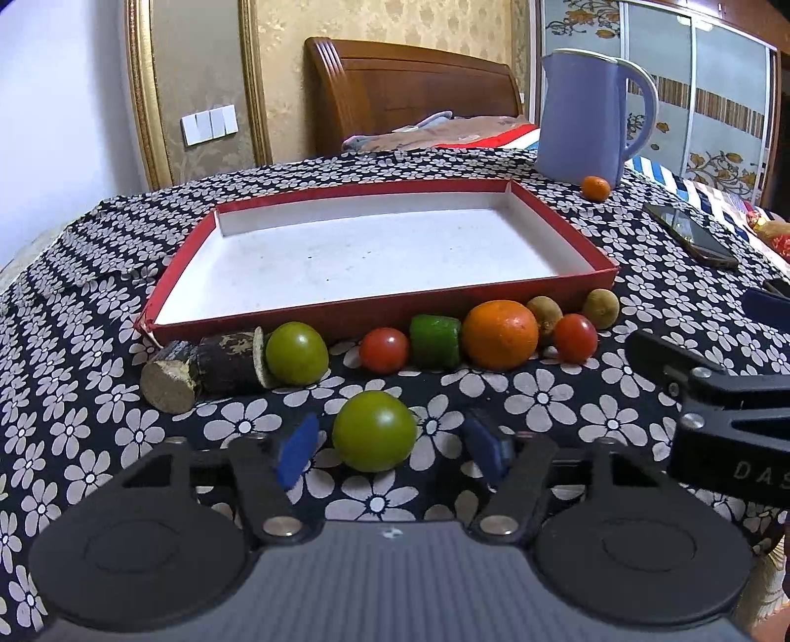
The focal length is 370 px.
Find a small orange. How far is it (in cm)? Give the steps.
Pixel: (500, 331)
Endpoints: (460, 335), (538, 335)
Apparent size = 538 - 460 = 78 px
True size ≈ 4.3 cm
Depth = focal length × true size / apparent size = 370 × 4.3 / 78 = 20.4 cm
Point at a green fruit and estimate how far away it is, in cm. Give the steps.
Pixel: (374, 433)
Endpoints: (344, 461), (402, 403)
Apparent size = √((402 - 344)² + (461 - 403)²) = 82 px
True size ≈ 3.3 cm
Depth = focal length × true size / apparent size = 370 × 3.3 / 82 = 14.9 cm
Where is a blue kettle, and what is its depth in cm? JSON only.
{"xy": [585, 114], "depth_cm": 45.0}
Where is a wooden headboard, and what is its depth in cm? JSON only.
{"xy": [374, 88], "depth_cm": 122.5}
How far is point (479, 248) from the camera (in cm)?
31.2
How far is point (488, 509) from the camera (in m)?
0.065
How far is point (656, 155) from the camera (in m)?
2.464
